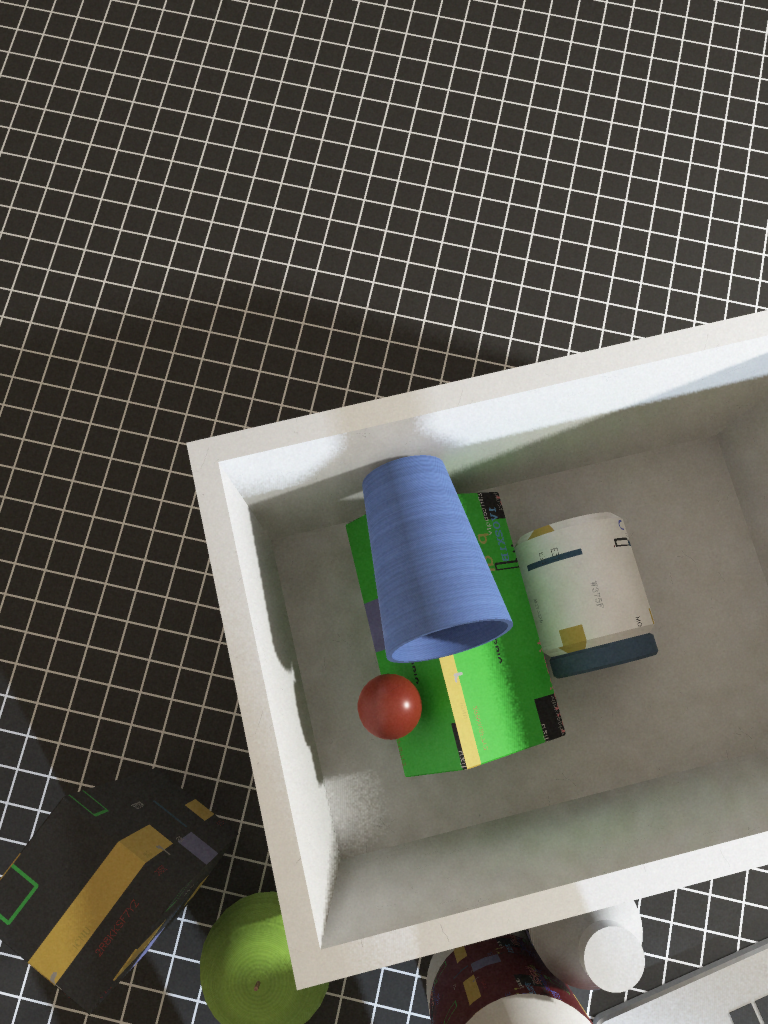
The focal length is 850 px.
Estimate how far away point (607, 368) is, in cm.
44.1
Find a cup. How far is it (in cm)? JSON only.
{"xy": [428, 564], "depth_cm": 46.2}
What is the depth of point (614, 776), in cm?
60.6
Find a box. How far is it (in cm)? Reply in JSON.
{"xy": [107, 880], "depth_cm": 42.0}
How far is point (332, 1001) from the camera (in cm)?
57.6
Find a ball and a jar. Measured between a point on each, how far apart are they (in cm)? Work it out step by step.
Ball: at (389, 706), depth ~ 50.8 cm
Jar: at (586, 594), depth ~ 55.6 cm
Gap in the image plane ~ 14.3 cm
Depth gap = 55.6 - 50.8 = 4.8 cm
Straight-line distance = sqrt(gap in the image plane**2 + depth gap**2) = sqrt(14.3**2 + 4.8**2) = 15.1 cm
